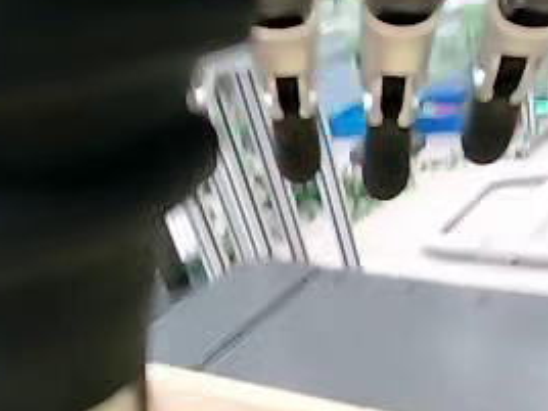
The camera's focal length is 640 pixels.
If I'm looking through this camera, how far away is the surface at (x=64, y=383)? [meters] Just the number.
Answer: 0.066
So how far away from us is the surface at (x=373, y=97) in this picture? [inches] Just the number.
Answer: 6.7
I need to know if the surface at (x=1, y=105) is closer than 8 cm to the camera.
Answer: Yes
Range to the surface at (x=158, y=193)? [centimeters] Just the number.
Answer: 6.1
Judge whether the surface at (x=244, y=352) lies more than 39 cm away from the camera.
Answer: Yes
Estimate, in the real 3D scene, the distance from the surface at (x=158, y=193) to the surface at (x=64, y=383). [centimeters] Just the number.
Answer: 2.3
